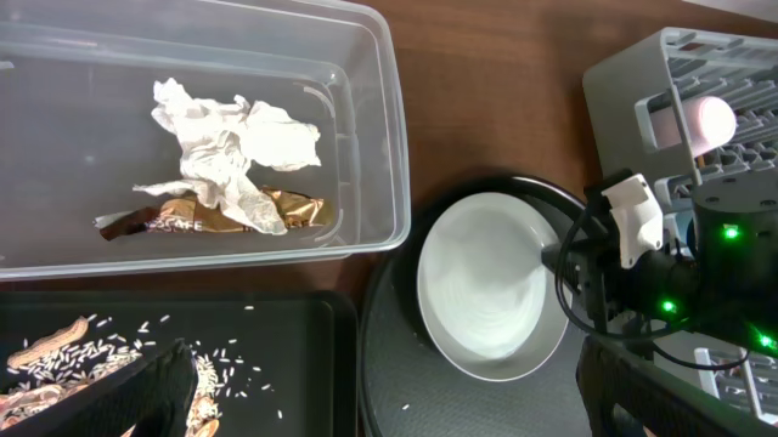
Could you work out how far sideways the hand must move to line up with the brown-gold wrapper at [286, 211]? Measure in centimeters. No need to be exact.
9 cm left, approximately.
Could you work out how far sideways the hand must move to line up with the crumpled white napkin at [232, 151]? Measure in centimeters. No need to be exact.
12 cm left, approximately.
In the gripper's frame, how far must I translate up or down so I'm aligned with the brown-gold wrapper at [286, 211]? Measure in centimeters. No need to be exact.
Shift 7 cm down.
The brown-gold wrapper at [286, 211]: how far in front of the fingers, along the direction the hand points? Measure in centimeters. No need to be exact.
It's 22 cm.
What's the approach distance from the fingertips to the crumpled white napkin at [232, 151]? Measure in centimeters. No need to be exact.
Something like 23 cm.
